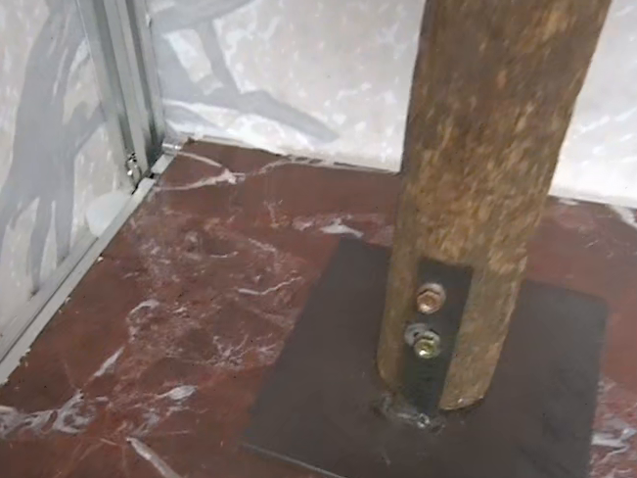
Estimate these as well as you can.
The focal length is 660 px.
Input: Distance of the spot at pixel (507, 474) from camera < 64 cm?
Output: Yes.
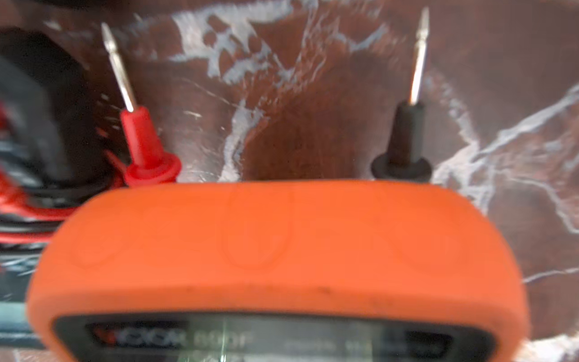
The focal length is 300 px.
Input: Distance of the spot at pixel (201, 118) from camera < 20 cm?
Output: Yes.
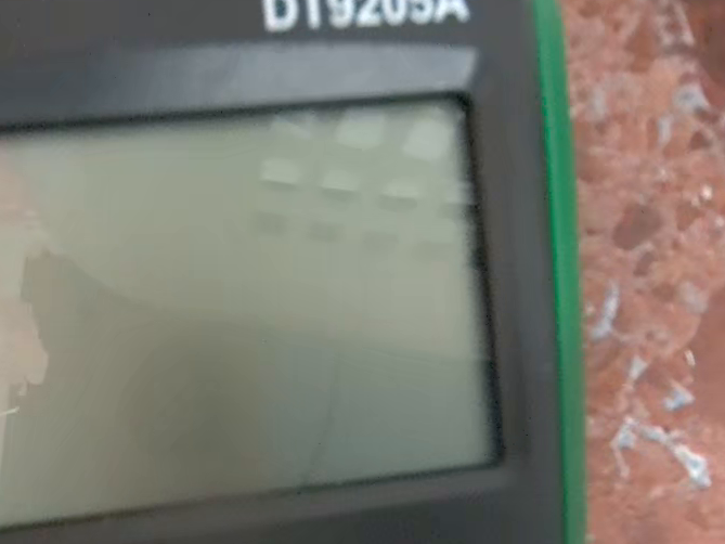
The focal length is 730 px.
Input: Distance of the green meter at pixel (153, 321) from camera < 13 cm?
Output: Yes.
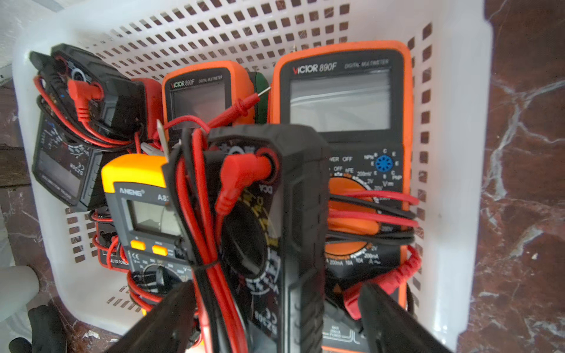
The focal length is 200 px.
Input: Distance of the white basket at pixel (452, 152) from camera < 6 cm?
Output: No.
